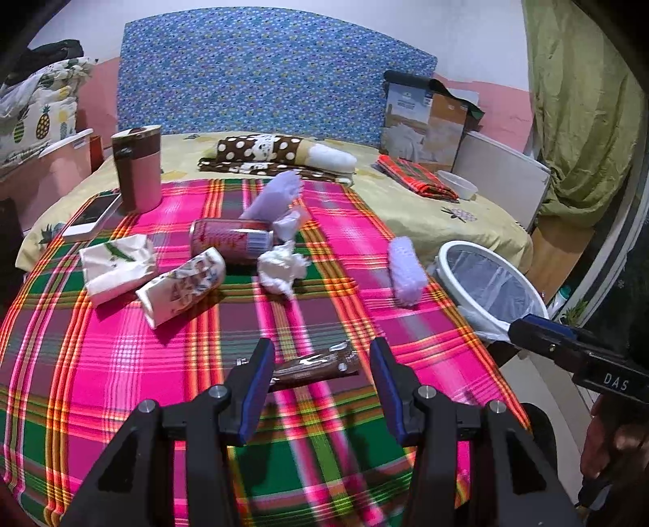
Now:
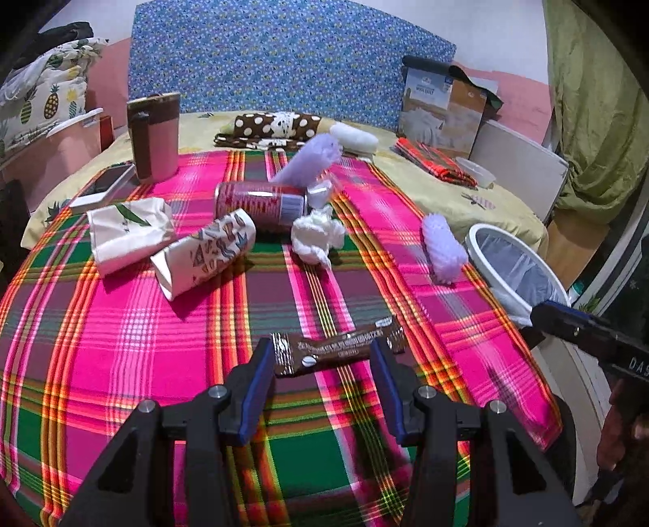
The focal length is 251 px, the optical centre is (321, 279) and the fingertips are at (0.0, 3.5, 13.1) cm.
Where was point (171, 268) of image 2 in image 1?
[152, 303]
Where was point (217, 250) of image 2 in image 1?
[191, 286]
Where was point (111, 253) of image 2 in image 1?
[102, 287]
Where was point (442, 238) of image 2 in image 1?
[404, 262]
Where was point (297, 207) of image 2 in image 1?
[263, 242]
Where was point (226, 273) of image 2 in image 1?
[201, 304]
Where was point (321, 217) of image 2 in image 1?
[282, 252]
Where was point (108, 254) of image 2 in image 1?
[99, 288]
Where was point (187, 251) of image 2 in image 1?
[165, 289]
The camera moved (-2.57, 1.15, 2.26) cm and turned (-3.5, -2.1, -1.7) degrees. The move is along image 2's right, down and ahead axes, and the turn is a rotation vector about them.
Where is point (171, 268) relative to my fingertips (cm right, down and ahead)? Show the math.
Same point in image 1: (152, 303)
Lens distortion: too large to triangulate
Estimated depth ≈ 13.2 cm
Right of the camera ≈ -9.1 cm
Down from the camera ≈ -0.7 cm
Offset = (right, down, depth) − fingertips = (-9.1, -0.7, 13.2) − (0.0, 3.5, 13.1) = (-9.1, -4.2, 0.1) cm
Between the fingers? no
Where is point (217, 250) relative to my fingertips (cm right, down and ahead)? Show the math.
Same point in image 1: (191, 286)
Lens distortion: too large to triangulate
Estimated depth ≈ 16.6 cm
Right of the camera ≈ -7.3 cm
Down from the camera ≈ -2.1 cm
Offset = (right, down, depth) − fingertips = (-7.3, -2.1, 16.6) − (0.0, 3.5, 13.1) = (-7.3, -5.6, 3.5) cm
Between the fingers? no
